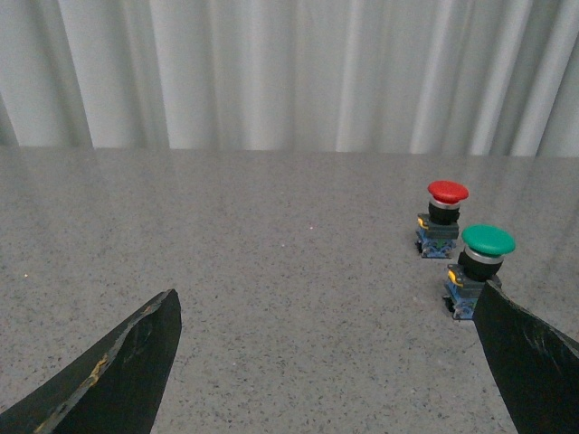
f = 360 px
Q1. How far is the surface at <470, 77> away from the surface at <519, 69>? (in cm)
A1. ~8.2 cm

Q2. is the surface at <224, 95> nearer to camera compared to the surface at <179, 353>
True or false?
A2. false

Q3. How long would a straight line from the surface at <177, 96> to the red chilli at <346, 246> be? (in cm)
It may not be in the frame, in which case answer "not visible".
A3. not visible

